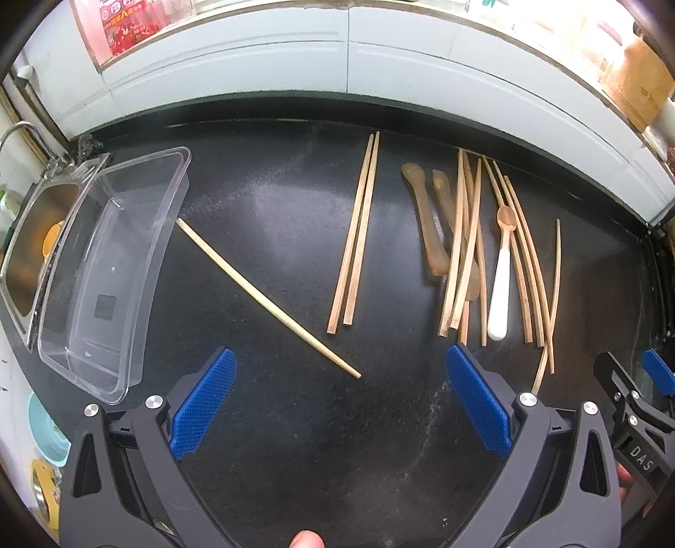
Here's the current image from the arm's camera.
Where along the depth axis is the spot at pixel (177, 83), counting from the camera? 10.3 inches
Kindly provide the distance between the spot at pixel (482, 88) and the spot at pixel (444, 132). 3.2 inches
Who's farther from the camera here, the spot at pixel (327, 136) or the spot at pixel (304, 354)? The spot at pixel (327, 136)
Estimate the distance between the camera and the spot at pixel (482, 88). 8.4 inches
Depth reading at the spot at pixel (357, 252)? 8.8 inches
How far is the spot at pixel (444, 132) from where the picture was taken? 10.8 inches
